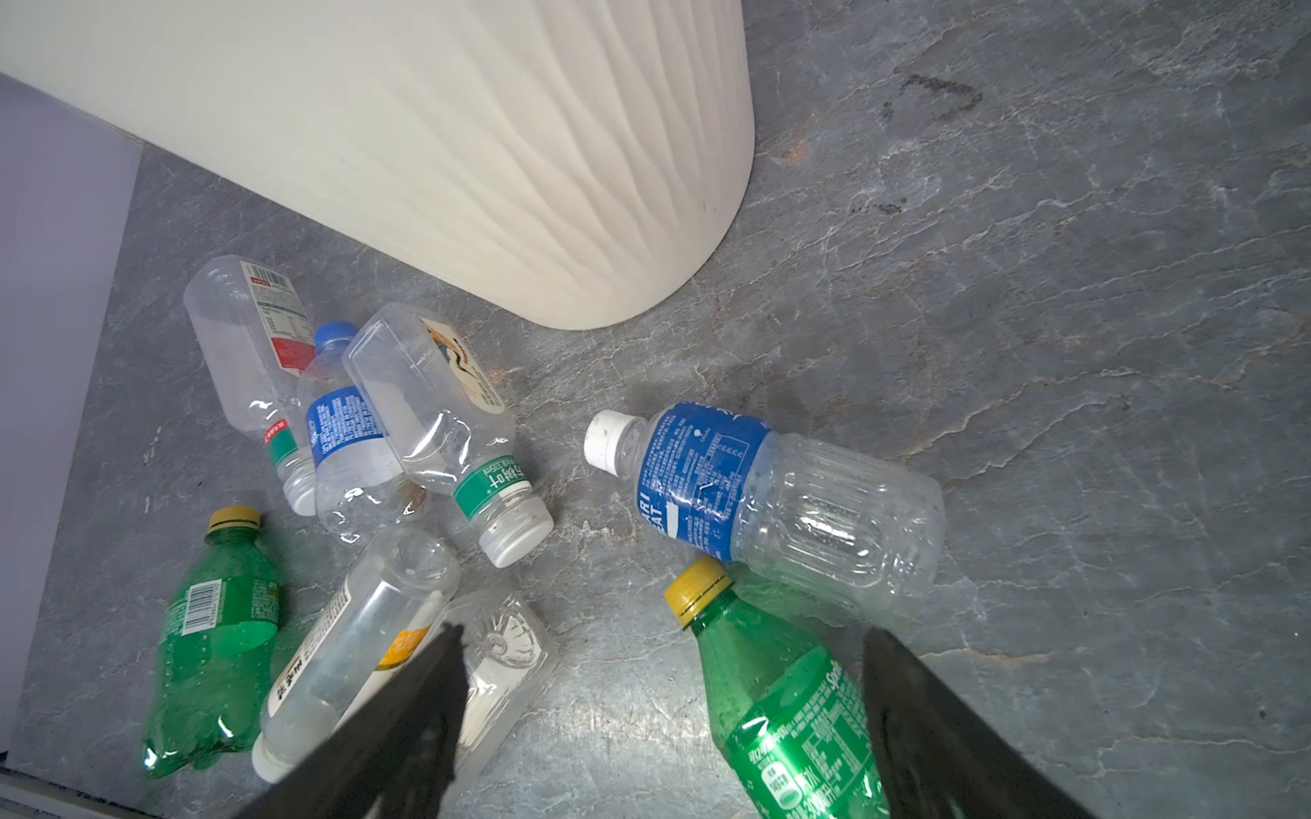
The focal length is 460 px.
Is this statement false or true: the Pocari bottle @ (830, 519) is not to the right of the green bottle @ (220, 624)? false
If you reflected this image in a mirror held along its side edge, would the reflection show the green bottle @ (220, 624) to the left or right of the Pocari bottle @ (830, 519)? right
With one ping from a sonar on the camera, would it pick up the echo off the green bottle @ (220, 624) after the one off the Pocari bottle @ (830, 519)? yes
